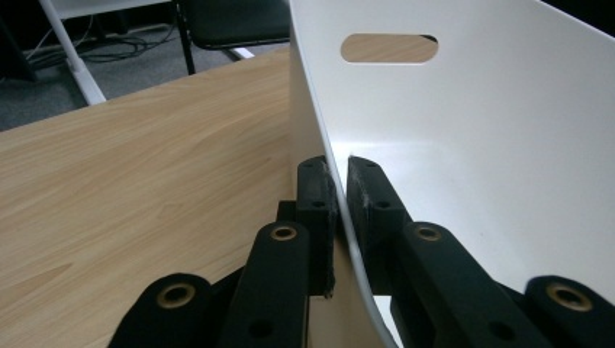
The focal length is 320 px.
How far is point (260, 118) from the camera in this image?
0.35 meters

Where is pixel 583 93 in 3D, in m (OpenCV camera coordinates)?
(0.177, -0.051, 0.199)

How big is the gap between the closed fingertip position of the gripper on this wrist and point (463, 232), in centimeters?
17.8

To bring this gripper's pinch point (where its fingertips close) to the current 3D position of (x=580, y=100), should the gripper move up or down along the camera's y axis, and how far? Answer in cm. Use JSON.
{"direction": "up", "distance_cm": 5.4}

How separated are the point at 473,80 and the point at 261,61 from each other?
27.9 cm

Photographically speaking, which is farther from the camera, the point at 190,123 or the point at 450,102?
the point at 190,123

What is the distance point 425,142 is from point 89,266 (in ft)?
0.98

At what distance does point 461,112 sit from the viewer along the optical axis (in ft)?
0.93

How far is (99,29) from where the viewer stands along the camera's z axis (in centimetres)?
160.8

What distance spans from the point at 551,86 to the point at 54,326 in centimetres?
36.1

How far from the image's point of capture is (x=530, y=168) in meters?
0.23

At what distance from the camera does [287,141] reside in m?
0.33

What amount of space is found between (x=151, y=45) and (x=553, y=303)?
2.01m

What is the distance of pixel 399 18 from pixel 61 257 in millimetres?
311

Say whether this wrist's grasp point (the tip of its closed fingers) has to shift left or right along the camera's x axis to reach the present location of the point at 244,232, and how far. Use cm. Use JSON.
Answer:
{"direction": "left", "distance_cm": 5.9}

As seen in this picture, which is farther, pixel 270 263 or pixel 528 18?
pixel 528 18

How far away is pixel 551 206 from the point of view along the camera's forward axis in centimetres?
21.8

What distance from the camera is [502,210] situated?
0.25m

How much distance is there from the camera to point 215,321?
0.200ft

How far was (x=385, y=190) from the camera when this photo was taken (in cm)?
8.4

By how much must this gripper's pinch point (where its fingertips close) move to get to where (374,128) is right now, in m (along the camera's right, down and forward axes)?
(0.055, -0.050, 0.189)

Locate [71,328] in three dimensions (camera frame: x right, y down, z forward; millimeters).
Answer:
(-144, 95, 191)

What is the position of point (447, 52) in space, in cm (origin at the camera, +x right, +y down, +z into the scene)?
(12.1, -10.4, 26.8)

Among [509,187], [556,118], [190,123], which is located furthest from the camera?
[190,123]

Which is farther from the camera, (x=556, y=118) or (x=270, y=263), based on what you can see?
(x=556, y=118)

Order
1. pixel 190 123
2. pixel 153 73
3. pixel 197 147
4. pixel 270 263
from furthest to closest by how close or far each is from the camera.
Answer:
pixel 153 73 > pixel 190 123 > pixel 197 147 > pixel 270 263

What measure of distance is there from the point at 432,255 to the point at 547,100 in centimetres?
22.3
